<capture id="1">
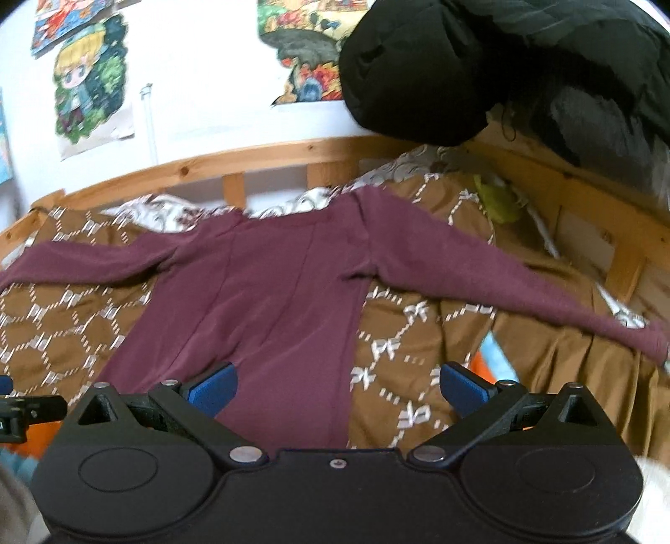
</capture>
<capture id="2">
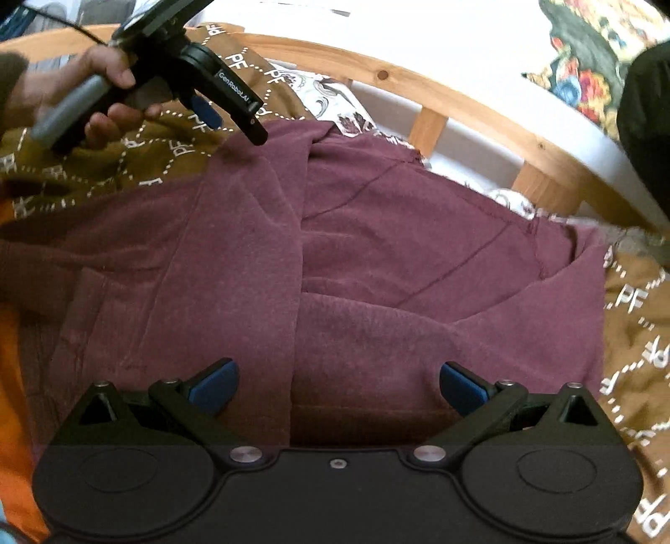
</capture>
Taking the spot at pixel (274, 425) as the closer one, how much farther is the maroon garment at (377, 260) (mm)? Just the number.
133

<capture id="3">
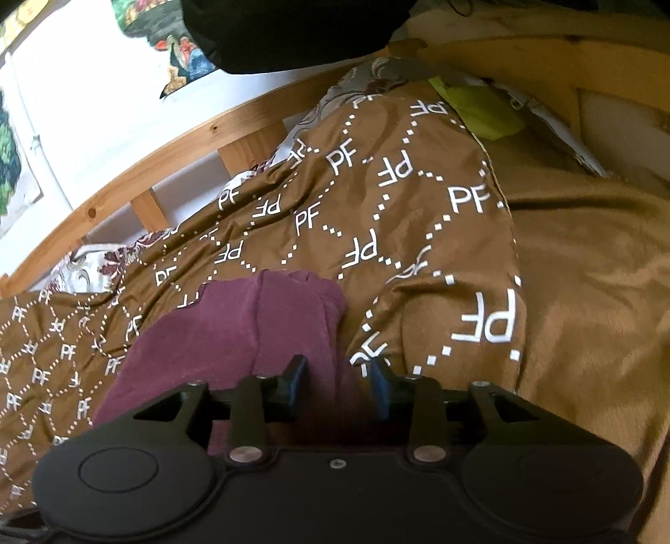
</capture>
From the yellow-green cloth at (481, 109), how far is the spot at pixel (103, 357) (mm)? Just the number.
537

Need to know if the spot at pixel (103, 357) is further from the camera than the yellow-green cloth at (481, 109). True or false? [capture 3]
true

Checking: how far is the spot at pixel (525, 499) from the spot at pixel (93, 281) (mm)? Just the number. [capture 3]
625

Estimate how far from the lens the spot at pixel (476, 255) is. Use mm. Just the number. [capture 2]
269

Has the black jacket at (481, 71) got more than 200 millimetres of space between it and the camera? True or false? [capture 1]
true

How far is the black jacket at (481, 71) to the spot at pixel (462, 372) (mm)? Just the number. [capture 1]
413

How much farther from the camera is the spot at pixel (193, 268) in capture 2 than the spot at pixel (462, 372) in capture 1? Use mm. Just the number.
71

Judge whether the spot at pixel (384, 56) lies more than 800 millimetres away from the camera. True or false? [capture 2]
false

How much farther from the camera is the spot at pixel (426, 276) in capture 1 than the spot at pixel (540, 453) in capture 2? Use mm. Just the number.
340

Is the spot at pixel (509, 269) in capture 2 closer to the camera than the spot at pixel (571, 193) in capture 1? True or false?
true

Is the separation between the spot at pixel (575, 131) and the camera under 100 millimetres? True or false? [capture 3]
false

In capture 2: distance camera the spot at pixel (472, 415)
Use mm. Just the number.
71

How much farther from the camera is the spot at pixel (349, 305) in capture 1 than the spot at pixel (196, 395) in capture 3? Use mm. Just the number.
331

